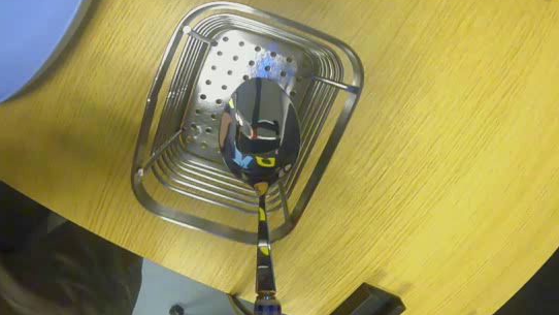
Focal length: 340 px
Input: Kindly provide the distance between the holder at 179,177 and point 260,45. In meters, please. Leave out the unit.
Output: 0.121
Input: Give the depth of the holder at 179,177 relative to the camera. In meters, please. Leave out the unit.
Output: 0.240
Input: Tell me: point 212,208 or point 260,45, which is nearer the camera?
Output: point 260,45
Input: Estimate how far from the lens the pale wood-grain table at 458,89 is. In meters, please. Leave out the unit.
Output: 0.231
